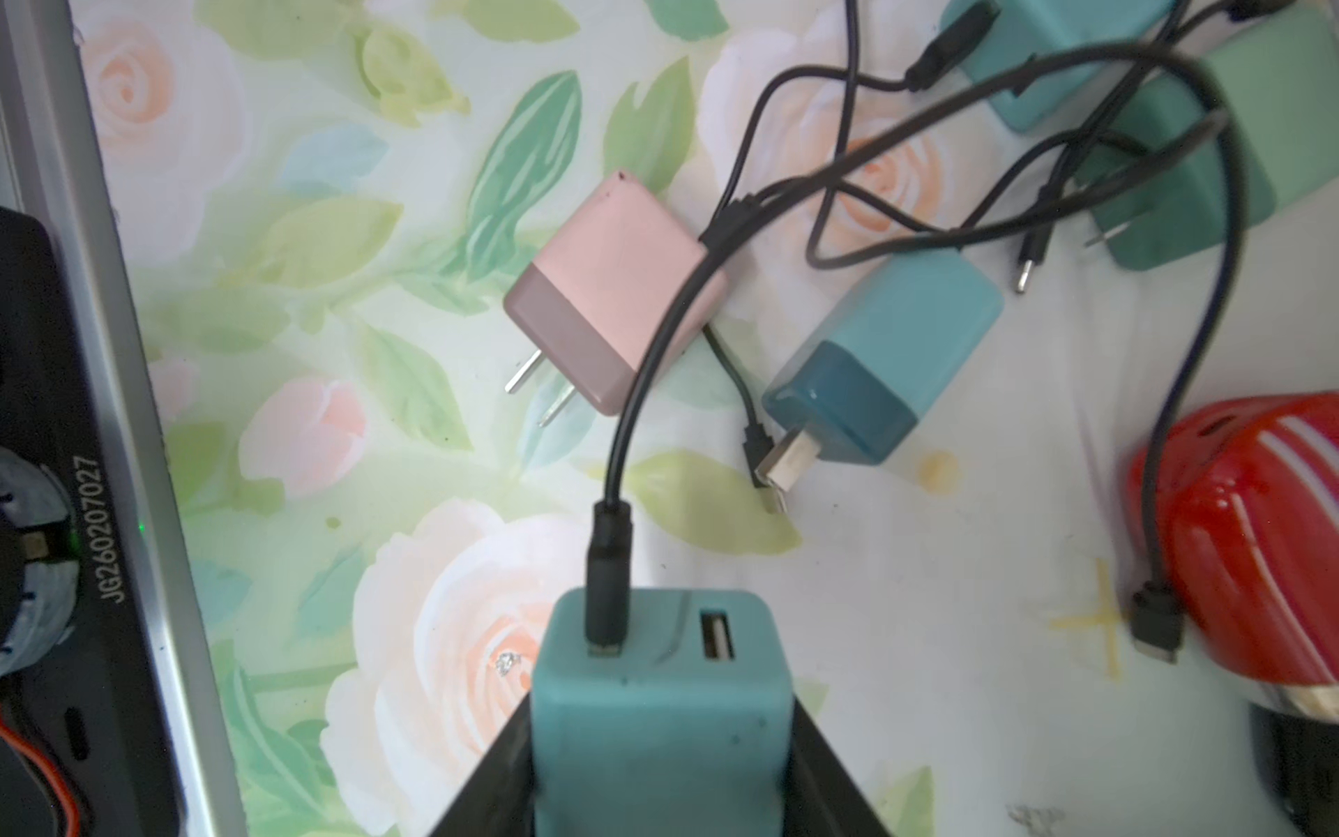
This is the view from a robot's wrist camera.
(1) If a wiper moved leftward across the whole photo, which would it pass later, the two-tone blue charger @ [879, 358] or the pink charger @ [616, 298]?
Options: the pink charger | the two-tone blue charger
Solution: the pink charger
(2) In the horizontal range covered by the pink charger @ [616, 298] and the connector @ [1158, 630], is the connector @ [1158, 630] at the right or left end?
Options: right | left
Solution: right
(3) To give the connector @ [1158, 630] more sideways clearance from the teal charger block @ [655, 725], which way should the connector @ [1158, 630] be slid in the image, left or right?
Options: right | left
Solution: right
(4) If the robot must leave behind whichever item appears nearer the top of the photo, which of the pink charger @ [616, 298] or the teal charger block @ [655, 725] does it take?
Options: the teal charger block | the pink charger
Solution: the teal charger block
